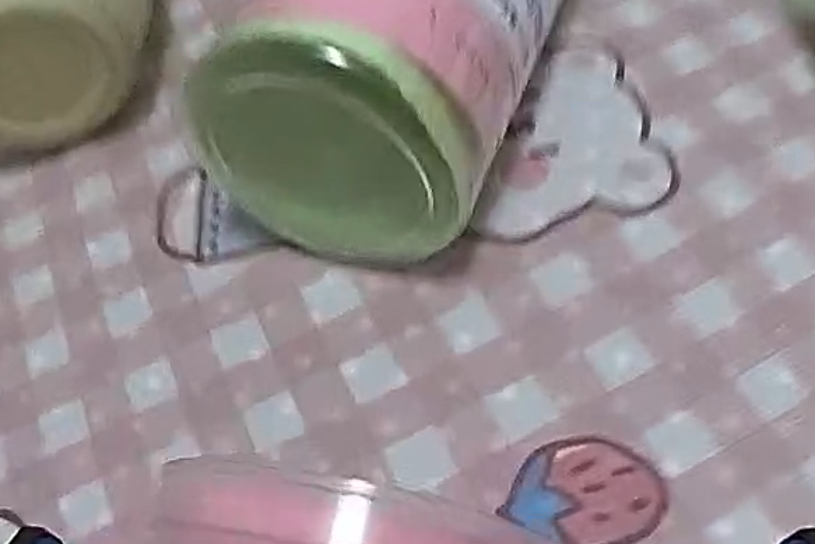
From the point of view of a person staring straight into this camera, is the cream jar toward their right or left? right
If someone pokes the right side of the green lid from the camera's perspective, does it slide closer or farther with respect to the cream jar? closer
